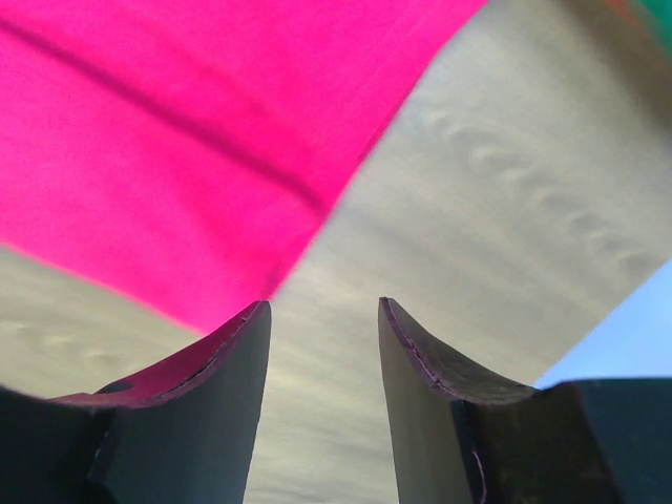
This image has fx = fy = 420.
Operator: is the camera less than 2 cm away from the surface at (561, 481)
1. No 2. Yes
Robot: 1. No
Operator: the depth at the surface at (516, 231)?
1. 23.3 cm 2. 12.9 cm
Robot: 1. 23.3 cm
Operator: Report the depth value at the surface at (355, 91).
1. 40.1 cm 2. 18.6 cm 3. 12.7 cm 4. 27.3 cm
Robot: 2. 18.6 cm
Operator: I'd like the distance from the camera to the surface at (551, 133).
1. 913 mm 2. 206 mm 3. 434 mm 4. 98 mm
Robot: 2. 206 mm
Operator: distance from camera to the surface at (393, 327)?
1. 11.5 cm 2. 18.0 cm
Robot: 1. 11.5 cm
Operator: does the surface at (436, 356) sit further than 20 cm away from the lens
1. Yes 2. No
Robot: 2. No
